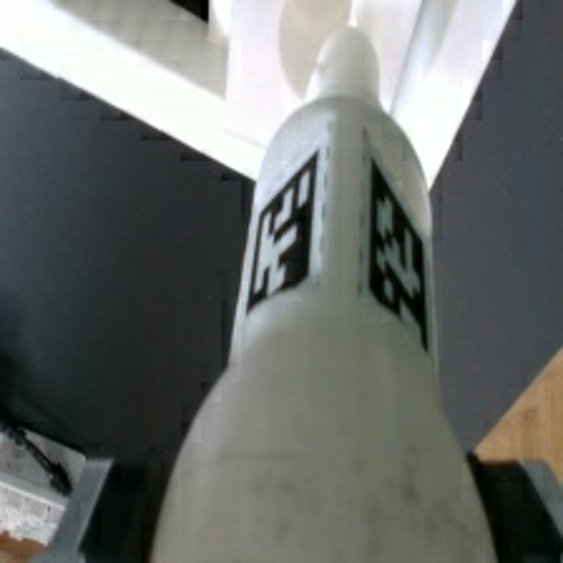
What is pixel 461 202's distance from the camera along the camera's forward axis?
230 millimetres

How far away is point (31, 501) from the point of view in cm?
37.2

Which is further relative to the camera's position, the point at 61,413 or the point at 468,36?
the point at 61,413

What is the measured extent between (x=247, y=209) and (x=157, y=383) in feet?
0.465

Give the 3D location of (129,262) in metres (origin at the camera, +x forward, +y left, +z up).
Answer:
(0.271, 0.106, 0.006)

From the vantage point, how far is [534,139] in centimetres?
20.9

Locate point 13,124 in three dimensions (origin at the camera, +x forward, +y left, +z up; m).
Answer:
(0.228, 0.156, 0.049)

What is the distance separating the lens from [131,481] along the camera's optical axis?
0.087 m

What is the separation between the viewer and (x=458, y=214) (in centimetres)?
23.4

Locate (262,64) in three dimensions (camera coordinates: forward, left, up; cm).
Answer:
(15.7, 0.9, 4.7)

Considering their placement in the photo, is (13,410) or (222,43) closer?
(222,43)

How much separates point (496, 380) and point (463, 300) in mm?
64

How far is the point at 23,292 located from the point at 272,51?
23.9 cm

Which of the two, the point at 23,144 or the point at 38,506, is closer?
the point at 23,144

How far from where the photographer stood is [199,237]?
0.840 feet

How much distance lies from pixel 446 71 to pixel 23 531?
17.70 inches

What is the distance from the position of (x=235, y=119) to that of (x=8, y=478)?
333 mm

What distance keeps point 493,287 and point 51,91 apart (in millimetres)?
272

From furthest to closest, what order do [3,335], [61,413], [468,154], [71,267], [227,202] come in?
[61,413] > [3,335] > [71,267] > [227,202] > [468,154]

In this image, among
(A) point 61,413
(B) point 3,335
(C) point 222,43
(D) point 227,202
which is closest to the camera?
(C) point 222,43

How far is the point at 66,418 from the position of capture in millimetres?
366

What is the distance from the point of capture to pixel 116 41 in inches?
6.59

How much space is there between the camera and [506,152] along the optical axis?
0.214m
